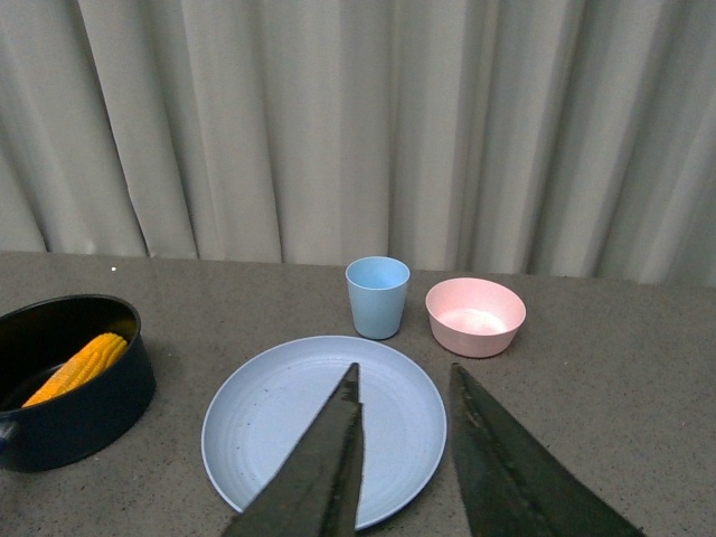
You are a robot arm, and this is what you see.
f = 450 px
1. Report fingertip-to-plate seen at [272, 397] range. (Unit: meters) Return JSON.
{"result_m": 0.392}
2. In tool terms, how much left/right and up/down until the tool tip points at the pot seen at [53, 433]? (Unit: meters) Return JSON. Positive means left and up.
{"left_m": 0.272, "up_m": -0.240}
